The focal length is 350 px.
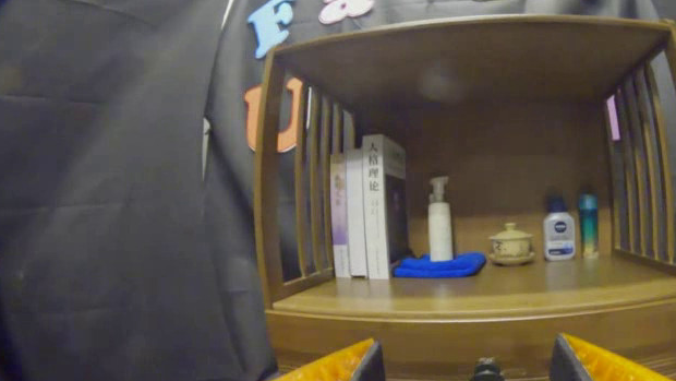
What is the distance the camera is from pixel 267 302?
0.43 meters

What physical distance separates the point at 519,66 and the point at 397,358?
1.675 feet

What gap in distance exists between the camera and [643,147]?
0.37 meters

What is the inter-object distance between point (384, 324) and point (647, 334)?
0.964 ft

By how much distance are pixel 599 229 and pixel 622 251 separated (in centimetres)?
8.5

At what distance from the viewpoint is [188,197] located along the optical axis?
45.98 inches

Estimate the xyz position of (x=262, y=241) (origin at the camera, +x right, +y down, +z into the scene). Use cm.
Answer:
(-9.9, 7.0, 43.1)

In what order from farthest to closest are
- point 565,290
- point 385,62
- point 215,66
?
point 215,66 > point 385,62 > point 565,290

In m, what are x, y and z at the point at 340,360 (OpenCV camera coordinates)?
(-0.005, 0.078, 0.129)

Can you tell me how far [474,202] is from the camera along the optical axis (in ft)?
2.17

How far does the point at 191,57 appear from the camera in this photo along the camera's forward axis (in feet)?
3.88

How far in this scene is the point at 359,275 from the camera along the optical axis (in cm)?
58.5

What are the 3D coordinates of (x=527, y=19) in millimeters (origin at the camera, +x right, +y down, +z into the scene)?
(212, -256, 345)

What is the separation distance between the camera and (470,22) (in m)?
0.38

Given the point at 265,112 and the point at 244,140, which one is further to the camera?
the point at 244,140

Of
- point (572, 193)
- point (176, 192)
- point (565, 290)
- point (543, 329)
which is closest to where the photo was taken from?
point (543, 329)

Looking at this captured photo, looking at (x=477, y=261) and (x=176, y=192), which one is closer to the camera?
(x=477, y=261)

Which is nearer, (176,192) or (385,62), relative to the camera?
(385,62)

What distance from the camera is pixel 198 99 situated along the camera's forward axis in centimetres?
121.5

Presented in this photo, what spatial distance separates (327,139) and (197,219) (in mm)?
792

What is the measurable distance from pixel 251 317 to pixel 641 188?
127.3cm

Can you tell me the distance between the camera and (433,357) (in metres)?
0.33

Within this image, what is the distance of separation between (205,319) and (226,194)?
51.9 centimetres
